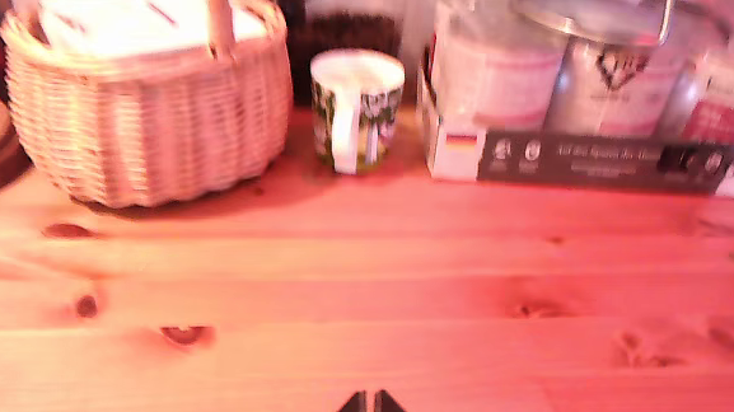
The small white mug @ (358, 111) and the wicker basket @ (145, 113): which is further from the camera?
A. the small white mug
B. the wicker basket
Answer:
A
